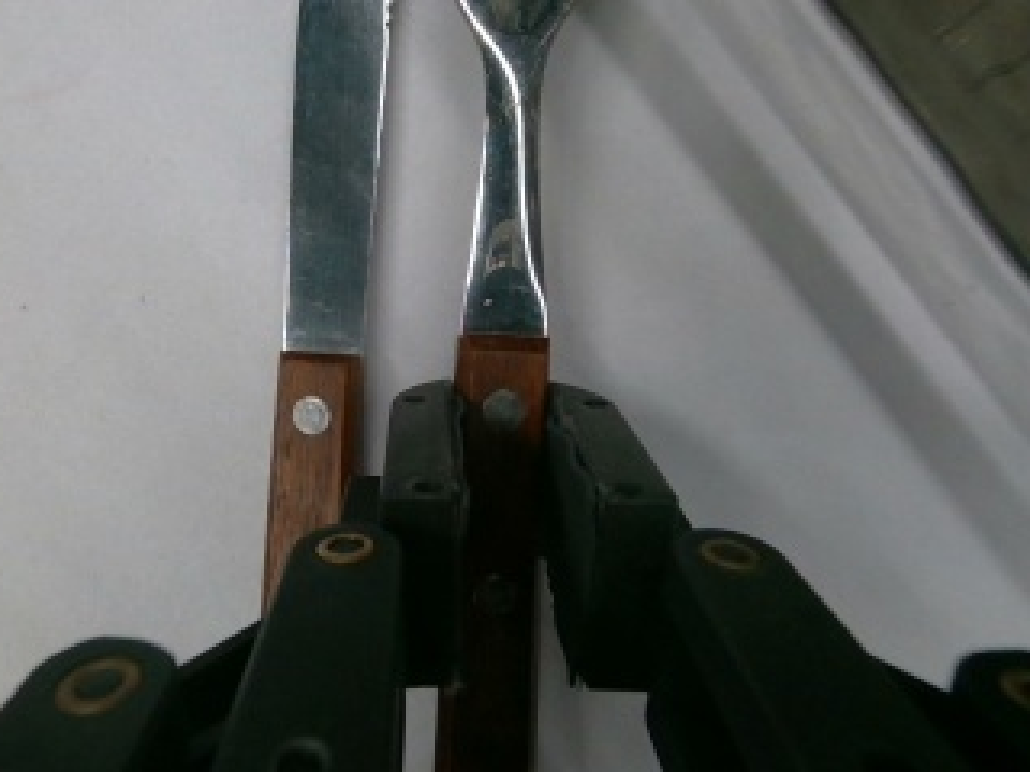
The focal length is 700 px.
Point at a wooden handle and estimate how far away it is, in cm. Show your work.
Position in the image: (317, 432)
Edge pixels: (270, 478), (347, 483)
Size in the image = sqrt((347 - 270)**2 + (483 - 478)**2) = 77 px
Physical size ~ 1.0 cm
Distance = focal length * physical size / size in the image = 700 * 1.0 / 77 = 9.1 cm
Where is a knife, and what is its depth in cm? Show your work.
Position in the image: (326, 201)
Edge pixels: (287, 301), (364, 306)
Size in the image = sqrt((364 - 287)**2 + (306 - 301)**2) = 77 px
Physical size ~ 1.3 cm
Distance = focal length * physical size / size in the image = 700 * 1.3 / 77 = 11.8 cm
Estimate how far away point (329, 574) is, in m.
0.06
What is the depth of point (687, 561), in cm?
6.6
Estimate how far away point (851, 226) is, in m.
0.11
